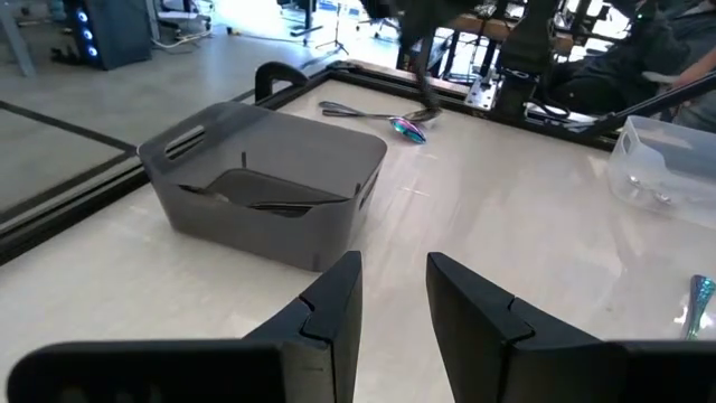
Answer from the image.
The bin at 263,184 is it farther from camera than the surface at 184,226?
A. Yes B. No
A
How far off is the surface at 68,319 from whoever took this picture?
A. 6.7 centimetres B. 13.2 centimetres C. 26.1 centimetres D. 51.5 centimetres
C
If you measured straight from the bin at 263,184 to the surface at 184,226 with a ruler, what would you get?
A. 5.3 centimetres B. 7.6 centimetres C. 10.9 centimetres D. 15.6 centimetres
C
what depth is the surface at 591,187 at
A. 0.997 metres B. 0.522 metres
B
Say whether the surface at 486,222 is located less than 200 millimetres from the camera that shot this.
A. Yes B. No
B
